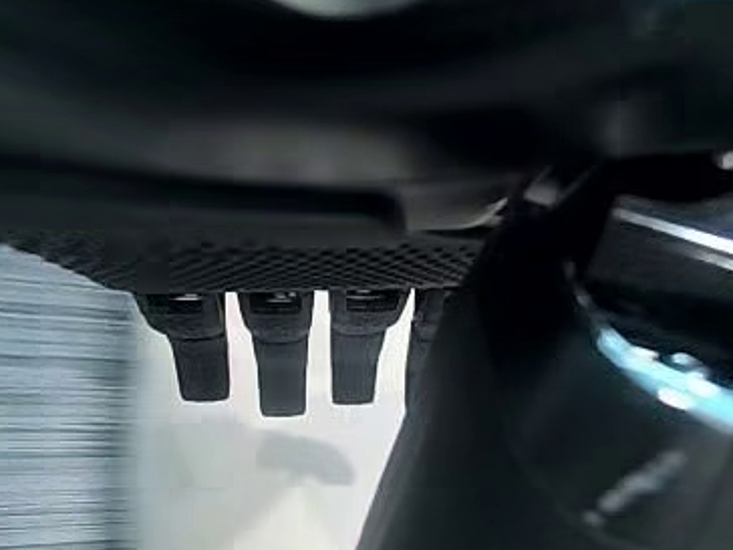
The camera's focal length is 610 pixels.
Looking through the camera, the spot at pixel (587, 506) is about 0.064 meters away.
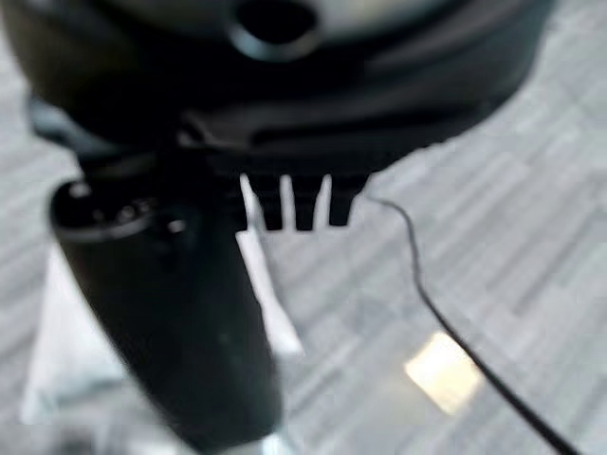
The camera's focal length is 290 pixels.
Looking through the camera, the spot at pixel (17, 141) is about 0.784 meters away.
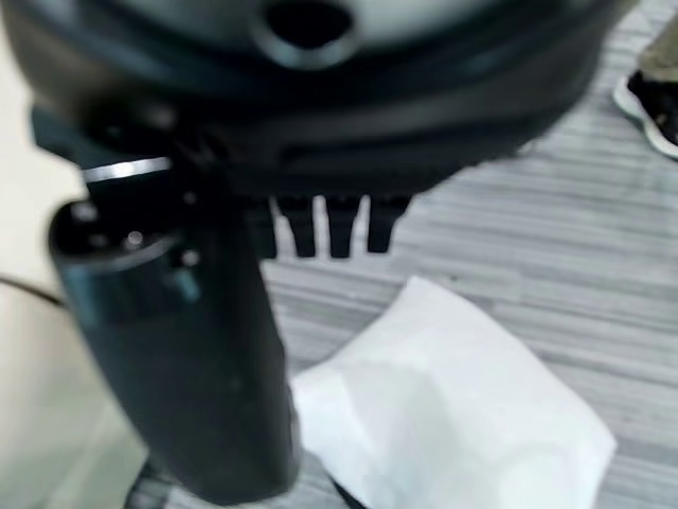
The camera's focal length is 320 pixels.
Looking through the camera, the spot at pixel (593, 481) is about 0.418 meters away.
